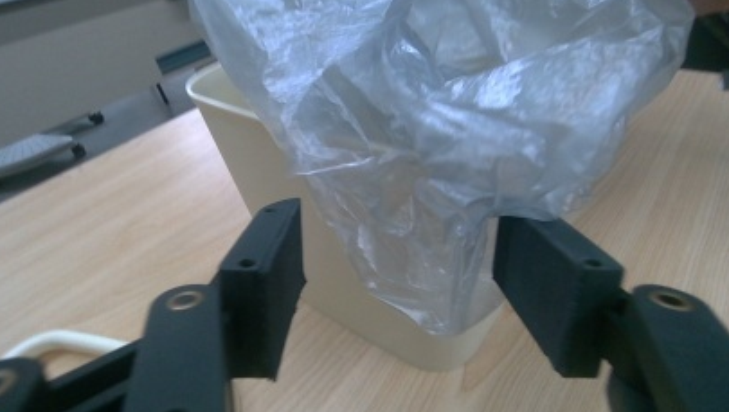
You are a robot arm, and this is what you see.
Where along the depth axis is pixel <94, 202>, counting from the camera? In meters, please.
Approximately 0.377 m.

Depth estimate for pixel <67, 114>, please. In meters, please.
About 1.246 m.

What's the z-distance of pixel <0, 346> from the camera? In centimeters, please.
The camera is 25.7 cm from pixel <0, 346>.

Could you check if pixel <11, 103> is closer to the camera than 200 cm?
yep

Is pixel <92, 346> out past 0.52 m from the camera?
nope

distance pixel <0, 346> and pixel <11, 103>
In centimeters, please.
It comes to 124.9 cm.

